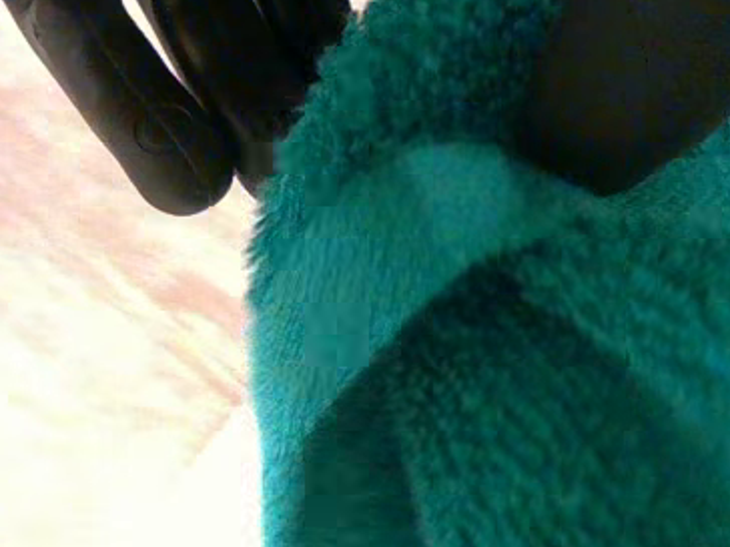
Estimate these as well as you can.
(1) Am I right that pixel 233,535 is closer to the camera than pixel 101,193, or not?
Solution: yes
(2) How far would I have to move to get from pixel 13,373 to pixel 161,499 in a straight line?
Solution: 6.2 in
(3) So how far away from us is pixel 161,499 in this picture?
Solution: 25.9 in
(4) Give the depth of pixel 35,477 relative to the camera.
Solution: 24.2 in
